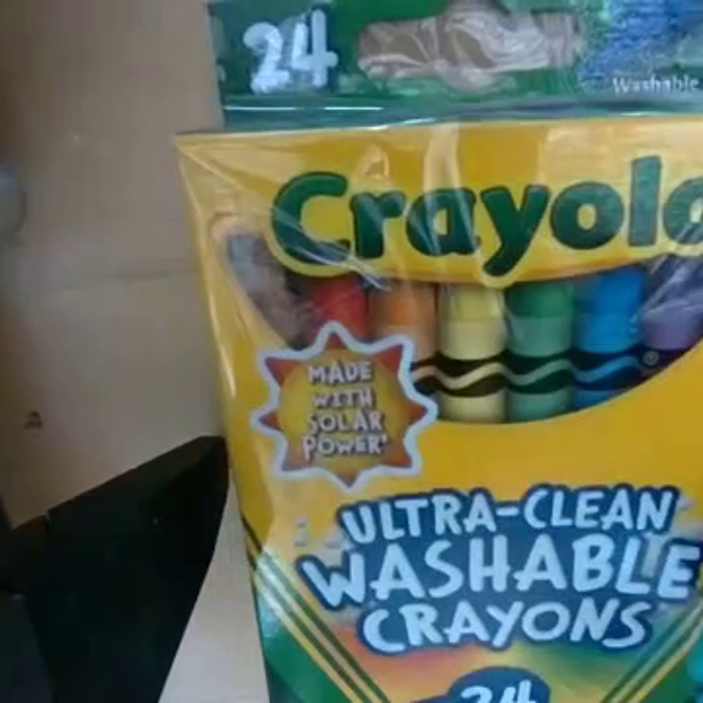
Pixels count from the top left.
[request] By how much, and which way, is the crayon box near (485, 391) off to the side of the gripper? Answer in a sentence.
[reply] Seen from the wrist camera, the crayon box near (485, 391) is offset from the fingertips by 1 millimeter to the right.
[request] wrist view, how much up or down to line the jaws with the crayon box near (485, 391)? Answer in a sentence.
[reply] On the wrist cam picture, the crayon box near (485, 391) is away from where the fingers aim, vertically, by 26 millimeters up.
